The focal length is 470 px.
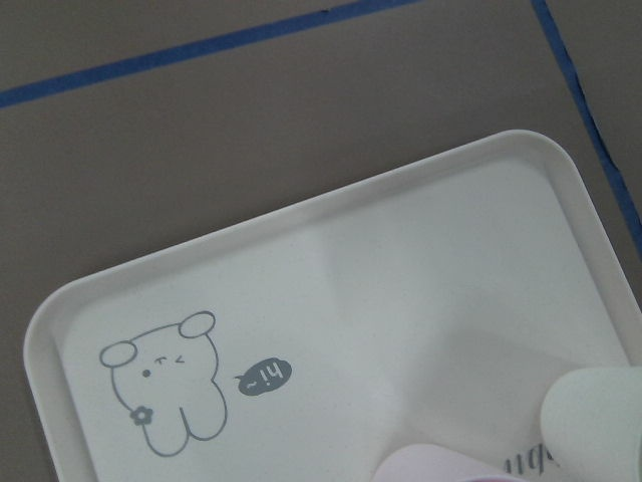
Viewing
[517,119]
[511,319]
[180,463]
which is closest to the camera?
[180,463]

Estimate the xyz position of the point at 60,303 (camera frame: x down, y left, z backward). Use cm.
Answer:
(3.0, 13.0, -23.3)

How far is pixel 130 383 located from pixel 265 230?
4.06 inches

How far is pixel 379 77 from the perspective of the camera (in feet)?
0.910

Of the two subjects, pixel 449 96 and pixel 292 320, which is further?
pixel 449 96

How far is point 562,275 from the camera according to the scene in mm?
267

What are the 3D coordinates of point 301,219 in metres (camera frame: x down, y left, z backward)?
(-0.013, 0.011, -0.255)

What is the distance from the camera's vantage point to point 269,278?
9.88 inches

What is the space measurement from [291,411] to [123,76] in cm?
20.6

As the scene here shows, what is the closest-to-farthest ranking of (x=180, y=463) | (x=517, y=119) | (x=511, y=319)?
(x=180, y=463) → (x=511, y=319) → (x=517, y=119)

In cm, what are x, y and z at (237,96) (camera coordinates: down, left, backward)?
(-8.4, 4.8, -26.7)

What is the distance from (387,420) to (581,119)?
0.700ft

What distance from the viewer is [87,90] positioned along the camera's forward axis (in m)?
0.260

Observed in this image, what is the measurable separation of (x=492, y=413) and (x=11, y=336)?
25.4 cm

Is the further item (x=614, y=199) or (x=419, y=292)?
(x=614, y=199)

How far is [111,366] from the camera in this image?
0.775 ft

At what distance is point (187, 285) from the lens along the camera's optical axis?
246 millimetres

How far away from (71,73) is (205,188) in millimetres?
100

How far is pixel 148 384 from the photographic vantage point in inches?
9.32

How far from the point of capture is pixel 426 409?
0.248 m

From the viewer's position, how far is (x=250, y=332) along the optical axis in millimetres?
246

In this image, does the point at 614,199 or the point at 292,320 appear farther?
the point at 614,199

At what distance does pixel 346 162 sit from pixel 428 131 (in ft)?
0.174
